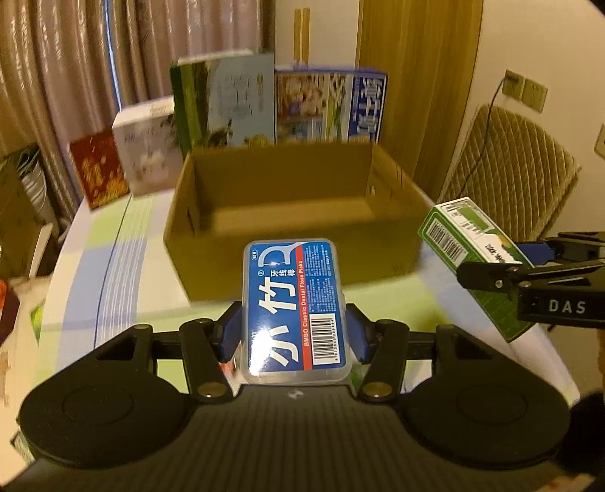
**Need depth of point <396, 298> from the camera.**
It's about 38.9 cm away.

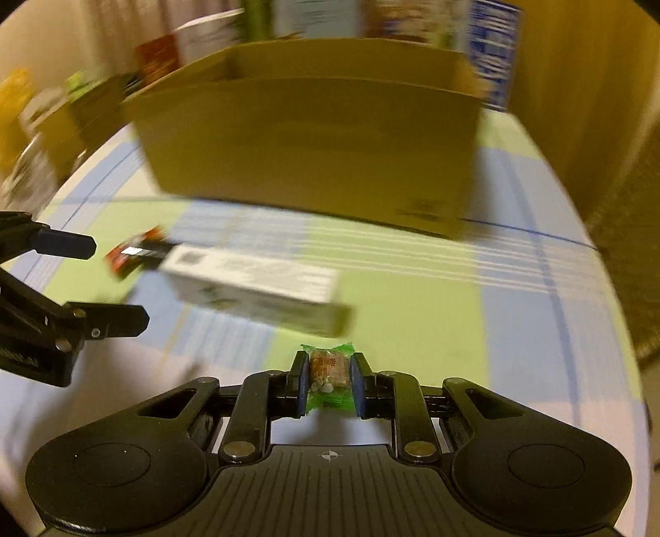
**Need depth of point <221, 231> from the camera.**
It's about 27.3 cm away.

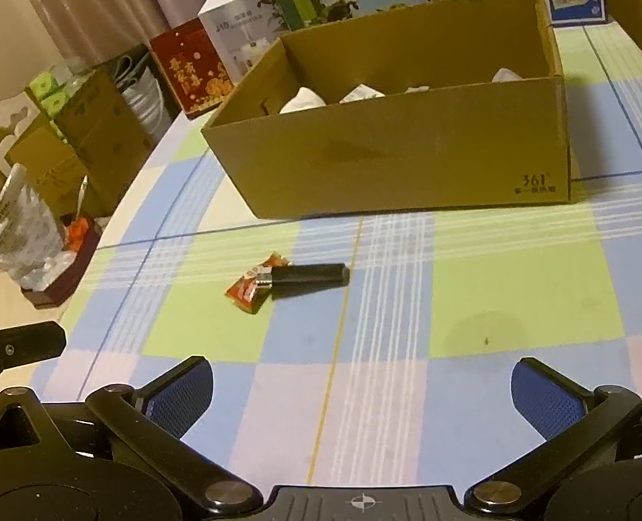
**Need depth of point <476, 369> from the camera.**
It's about 30.4 cm away.

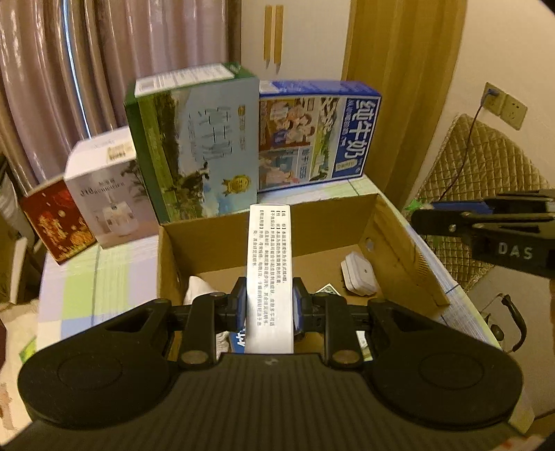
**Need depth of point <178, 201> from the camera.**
It's about 44.1 cm away.

